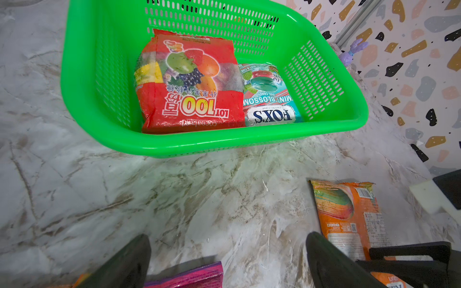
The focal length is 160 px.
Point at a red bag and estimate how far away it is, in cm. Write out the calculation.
Pixel: (189, 80)
Edge pixels: (136, 83), (240, 74)
Size in pixels = sqrt((240 - 136)^2 + (83 - 74)^2) = 104 px
Physical size: about 13.5 cm
Distance from the camera = focal length * physical size / size in pixels = 160 * 13.5 / 104 = 20.8 cm
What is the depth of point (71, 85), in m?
0.119
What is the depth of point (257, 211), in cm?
22.4
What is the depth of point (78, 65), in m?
0.127
